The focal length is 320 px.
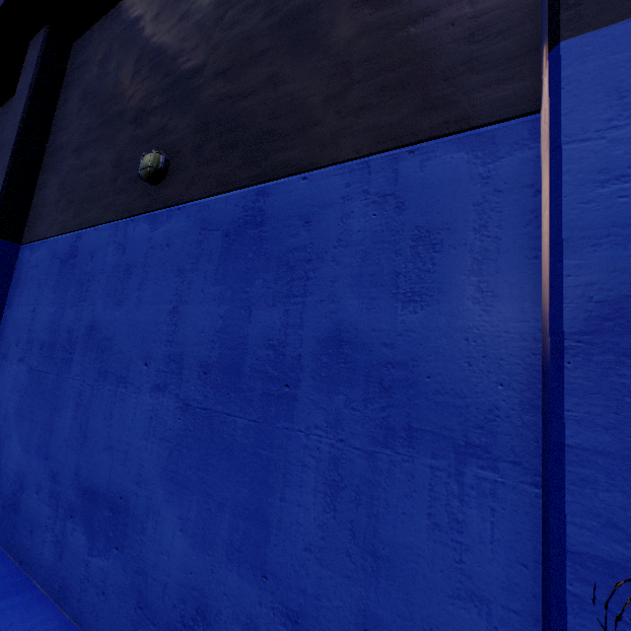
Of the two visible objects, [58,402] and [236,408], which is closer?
[236,408]

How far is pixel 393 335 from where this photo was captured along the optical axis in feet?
8.04

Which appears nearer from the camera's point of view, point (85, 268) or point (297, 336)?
point (297, 336)

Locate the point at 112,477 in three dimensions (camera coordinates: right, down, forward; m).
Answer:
(-2.40, 1.92, 3.81)

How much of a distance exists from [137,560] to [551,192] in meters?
4.72

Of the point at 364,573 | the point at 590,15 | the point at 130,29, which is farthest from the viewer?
the point at 130,29

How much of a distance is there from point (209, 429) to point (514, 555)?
101 inches

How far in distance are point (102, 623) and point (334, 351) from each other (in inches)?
154

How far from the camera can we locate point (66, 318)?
5163 millimetres

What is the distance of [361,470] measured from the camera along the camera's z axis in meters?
2.37

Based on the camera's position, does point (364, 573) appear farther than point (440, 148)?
No

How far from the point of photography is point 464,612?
6.28ft

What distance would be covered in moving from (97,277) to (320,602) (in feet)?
16.3

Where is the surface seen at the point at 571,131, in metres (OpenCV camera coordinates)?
(1.31, -0.94, 1.68)

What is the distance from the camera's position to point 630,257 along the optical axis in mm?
1467

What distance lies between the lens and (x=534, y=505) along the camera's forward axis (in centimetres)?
185

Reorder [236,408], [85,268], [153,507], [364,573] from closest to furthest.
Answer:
[364,573], [236,408], [153,507], [85,268]

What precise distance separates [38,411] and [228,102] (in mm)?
5373

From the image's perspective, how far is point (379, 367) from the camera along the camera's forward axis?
2.45 metres

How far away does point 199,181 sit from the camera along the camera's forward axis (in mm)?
4069

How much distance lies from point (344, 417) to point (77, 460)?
3.93m

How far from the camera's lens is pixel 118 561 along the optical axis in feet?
11.4

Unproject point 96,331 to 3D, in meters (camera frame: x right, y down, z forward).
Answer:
(-3.12, 0.23, 4.62)
